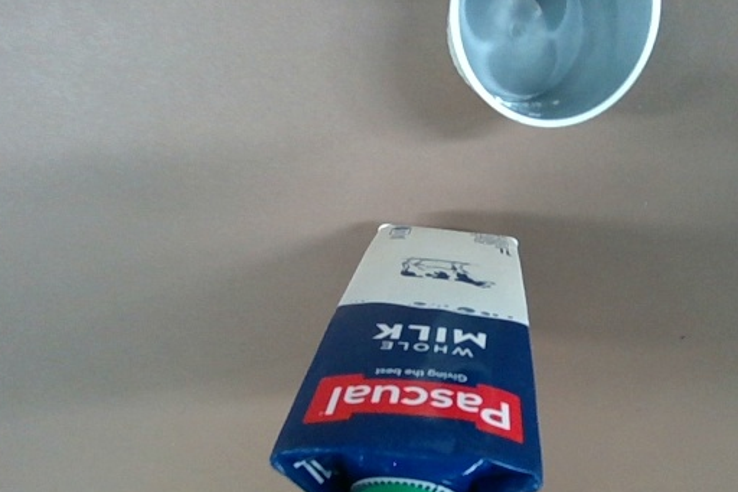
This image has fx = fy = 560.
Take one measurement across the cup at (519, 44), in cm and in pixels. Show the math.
True size ≈ 8.1 cm
Endpoints: (448, 44), (653, 44)
Apparent size = 653 − 448 = 205 px
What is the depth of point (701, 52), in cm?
31.0
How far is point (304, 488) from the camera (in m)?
0.14
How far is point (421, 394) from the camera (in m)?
0.15
